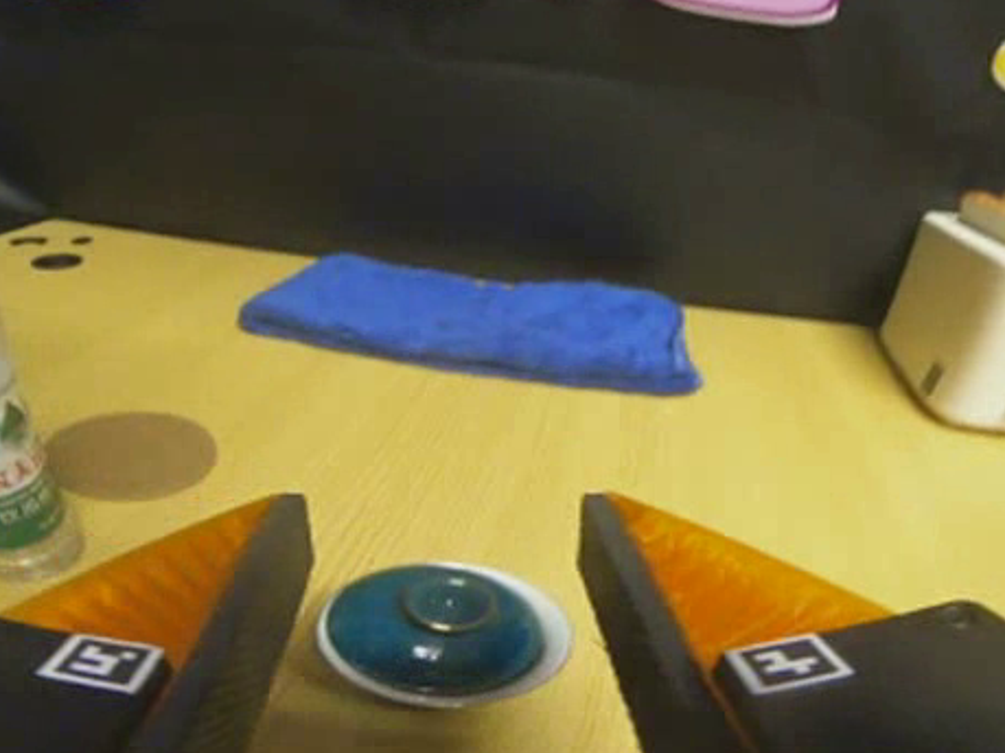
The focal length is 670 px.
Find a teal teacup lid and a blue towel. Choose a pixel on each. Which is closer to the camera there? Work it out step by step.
Teal teacup lid: at (439, 629), depth ≈ 18.6 cm
Blue towel: at (585, 333), depth ≈ 49.8 cm
Comparison: 18.6 < 49.8
Answer: teal teacup lid
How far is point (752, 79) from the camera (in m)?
0.445
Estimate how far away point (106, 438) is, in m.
0.330
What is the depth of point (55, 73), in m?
0.579
